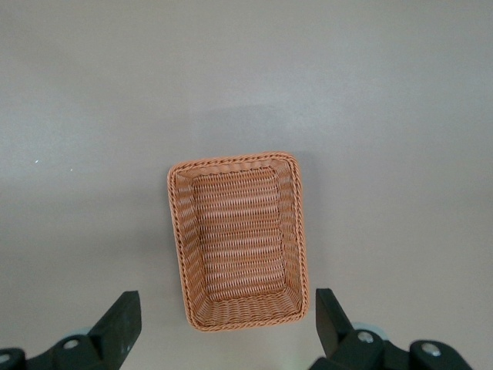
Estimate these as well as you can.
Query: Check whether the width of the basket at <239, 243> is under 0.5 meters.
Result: yep
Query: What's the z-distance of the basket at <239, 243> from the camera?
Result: 622 millimeters
